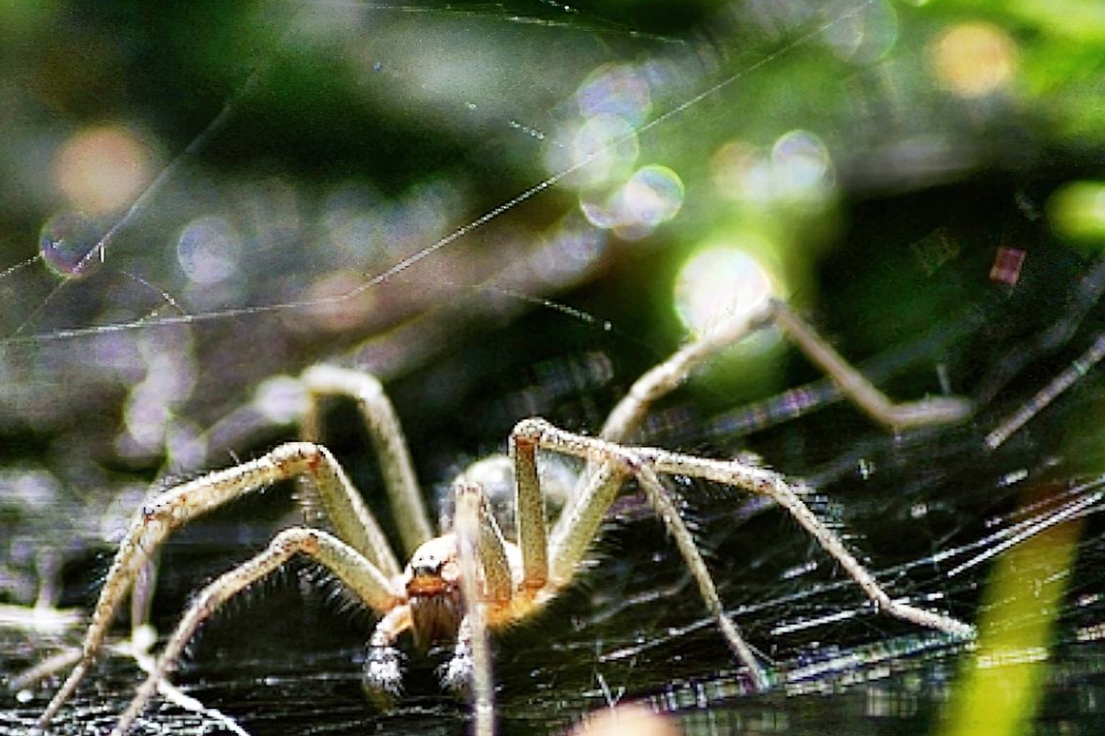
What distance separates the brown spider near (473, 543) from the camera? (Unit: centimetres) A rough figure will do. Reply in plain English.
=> Along the camera's viewing axis, the brown spider near (473, 543) is 7 cm out.
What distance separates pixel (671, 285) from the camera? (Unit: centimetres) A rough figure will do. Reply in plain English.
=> Along the camera's viewing axis, pixel (671, 285) is 9 cm out.
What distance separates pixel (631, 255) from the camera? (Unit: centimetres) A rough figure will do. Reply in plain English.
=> Along the camera's viewing axis, pixel (631, 255) is 9 cm out.
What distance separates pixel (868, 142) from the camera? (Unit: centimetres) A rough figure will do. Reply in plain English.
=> Along the camera's viewing axis, pixel (868, 142) is 9 cm out.
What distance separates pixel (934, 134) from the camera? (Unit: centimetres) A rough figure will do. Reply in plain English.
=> Along the camera's viewing axis, pixel (934, 134) is 9 cm out.
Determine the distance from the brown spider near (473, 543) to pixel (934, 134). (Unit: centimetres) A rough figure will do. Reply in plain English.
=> Taking depth into account, the brown spider near (473, 543) and pixel (934, 134) are 4 cm apart.
